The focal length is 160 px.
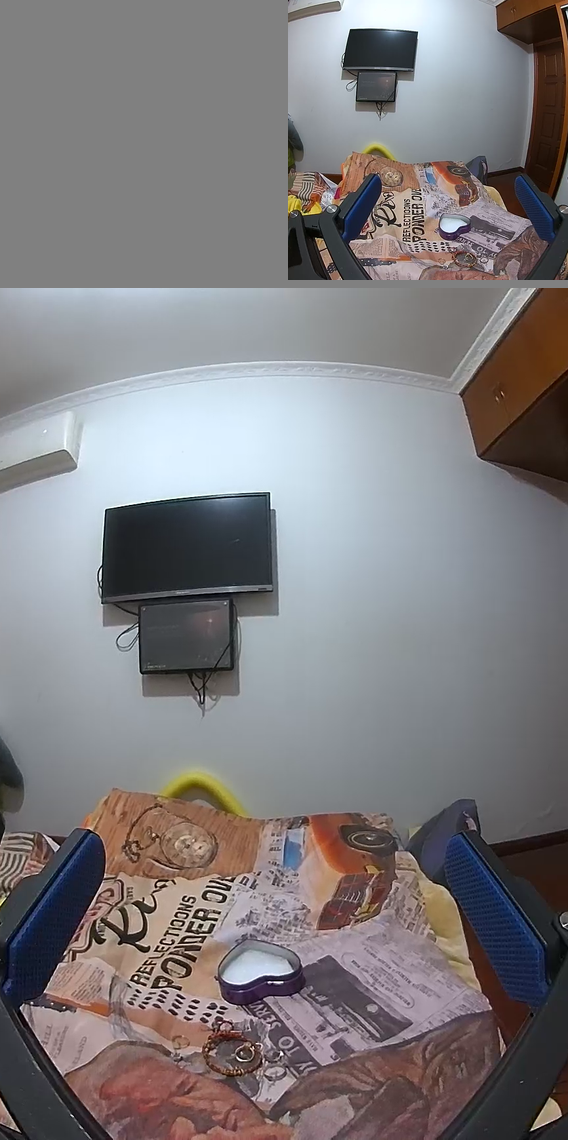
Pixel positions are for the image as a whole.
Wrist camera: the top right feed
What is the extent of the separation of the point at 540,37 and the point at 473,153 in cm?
186.4

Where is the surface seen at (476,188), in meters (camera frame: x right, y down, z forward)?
(0.237, 0.245, 0.745)

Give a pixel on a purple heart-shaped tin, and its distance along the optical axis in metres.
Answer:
[454,227], 0.428 metres

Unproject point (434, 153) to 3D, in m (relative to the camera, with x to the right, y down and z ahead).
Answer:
(0.075, 0.144, 1.759)

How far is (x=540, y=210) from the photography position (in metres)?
0.068

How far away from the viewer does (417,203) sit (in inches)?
22.22

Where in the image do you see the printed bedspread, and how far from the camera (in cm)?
(409, 204), 55.7 cm

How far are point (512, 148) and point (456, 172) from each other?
150.5 cm

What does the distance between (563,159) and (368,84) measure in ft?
6.019

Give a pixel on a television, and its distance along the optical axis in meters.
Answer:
[380, 50], 1.314 meters

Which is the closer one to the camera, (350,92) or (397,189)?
(397,189)

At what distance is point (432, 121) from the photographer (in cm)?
167.4

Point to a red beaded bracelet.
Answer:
(465, 258)

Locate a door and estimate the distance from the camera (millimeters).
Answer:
[549,129], 1610 millimeters

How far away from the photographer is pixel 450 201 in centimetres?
60.8

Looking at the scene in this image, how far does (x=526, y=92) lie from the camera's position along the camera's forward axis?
75.35 inches

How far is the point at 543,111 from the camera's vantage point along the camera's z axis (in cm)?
170.5

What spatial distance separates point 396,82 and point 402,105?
238 millimetres

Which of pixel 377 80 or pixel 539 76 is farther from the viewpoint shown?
pixel 539 76

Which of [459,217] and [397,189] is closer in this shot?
[459,217]

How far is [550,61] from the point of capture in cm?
145.3

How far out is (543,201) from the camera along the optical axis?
7.0 centimetres
